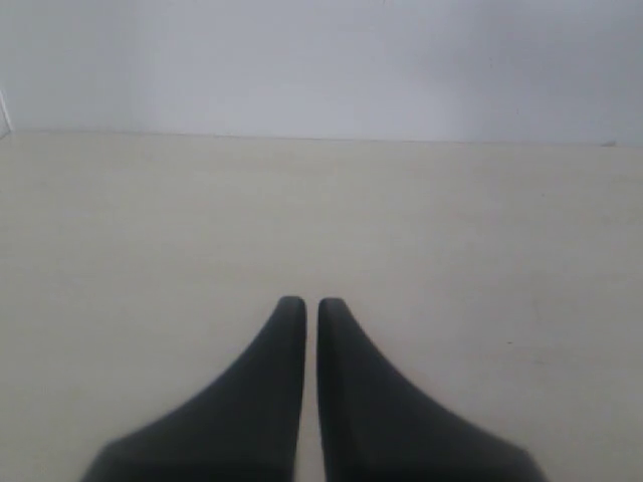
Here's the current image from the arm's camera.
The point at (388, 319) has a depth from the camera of 378 mm.
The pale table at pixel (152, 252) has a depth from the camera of 451 mm.
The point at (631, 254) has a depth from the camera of 448 mm.
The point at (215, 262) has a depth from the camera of 438 mm.
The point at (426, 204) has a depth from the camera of 524 mm.
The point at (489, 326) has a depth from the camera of 372 mm.
